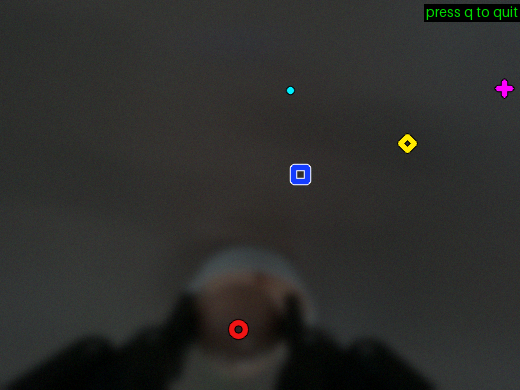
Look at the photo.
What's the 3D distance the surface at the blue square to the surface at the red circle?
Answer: 149 millimeters
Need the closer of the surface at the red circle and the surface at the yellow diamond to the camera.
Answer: the surface at the red circle
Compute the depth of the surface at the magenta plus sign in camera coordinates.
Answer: 226 millimeters
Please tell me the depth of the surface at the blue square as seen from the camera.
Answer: 257 millimeters
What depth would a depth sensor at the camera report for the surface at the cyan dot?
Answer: 225 millimeters
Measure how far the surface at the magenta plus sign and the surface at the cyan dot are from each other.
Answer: 156 millimeters
